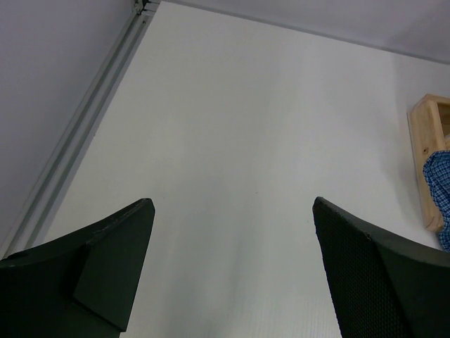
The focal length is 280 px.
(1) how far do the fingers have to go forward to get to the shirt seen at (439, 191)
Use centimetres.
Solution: approximately 14.5cm
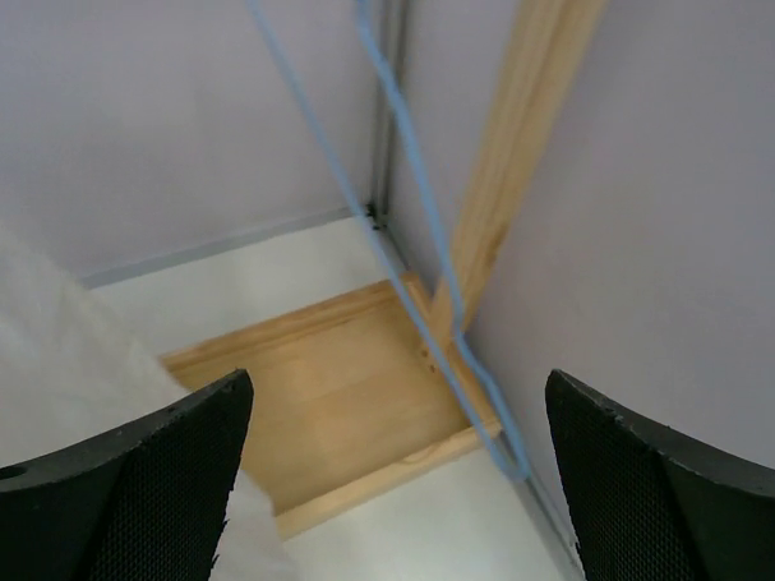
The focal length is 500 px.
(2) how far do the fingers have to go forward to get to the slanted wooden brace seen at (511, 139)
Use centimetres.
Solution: approximately 21.4cm
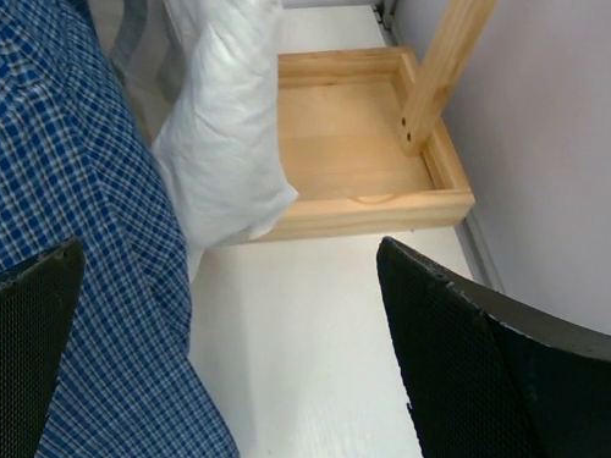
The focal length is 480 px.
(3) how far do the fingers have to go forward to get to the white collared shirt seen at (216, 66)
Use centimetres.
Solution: approximately 8.9cm
